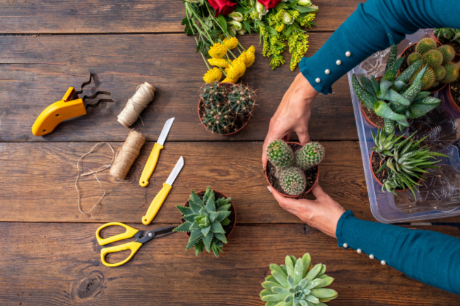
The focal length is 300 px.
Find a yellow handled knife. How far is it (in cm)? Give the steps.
Location: (162, 193)
Edge pixels: (145, 223), (183, 157)
Size in the image = sqrt((183 - 145)^2 + (223 - 157)^2) = 76 px
Real size ≈ 16.3 cm
Depth = focal length * real size / size in the image = 300 * 16.3 / 76 = 64.3 cm
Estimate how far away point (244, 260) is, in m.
0.63
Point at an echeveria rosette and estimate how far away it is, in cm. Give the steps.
Location: (205, 222)
Edge pixels: (206, 250), (207, 187)
Size in the image = sqrt((207 - 206)^2 + (250 - 187)^2) = 63 px
Real size ≈ 11.4 cm
Depth = focal length * real size / size in the image = 300 * 11.4 / 63 = 54.3 cm
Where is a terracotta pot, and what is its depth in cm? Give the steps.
Location: (307, 191)
Edge pixels: (268, 184), (318, 174)
Size in the image = sqrt((318 - 268)^2 + (184 - 174)^2) = 51 px
Real size ≈ 9.9 cm
Depth = focal length * real size / size in the image = 300 * 9.9 / 51 = 58.2 cm
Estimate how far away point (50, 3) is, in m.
0.71
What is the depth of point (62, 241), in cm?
65.4
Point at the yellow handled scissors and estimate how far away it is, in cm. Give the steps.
Location: (130, 245)
Edge pixels: (100, 250), (173, 228)
Size in the image = sqrt((173 - 100)^2 + (250 - 228)^2) = 76 px
Real size ≈ 16.1 cm
Depth = focal length * real size / size in the image = 300 * 16.1 / 76 = 63.6 cm
